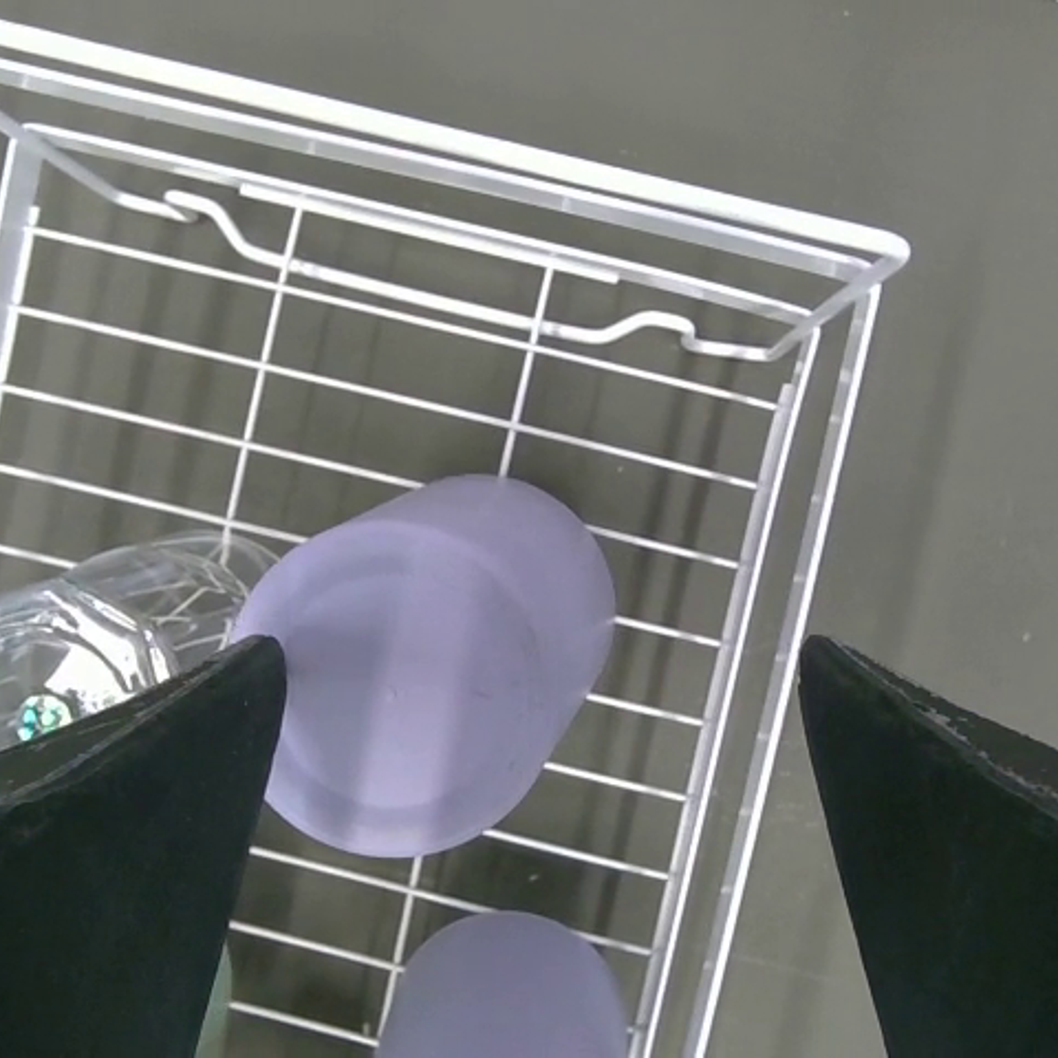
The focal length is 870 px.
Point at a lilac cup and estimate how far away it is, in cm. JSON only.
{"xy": [441, 622], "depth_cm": 14.9}
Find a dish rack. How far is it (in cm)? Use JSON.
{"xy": [270, 307], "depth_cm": 32.4}
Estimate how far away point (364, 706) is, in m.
0.149
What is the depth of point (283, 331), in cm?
32.4
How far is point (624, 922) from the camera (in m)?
0.328
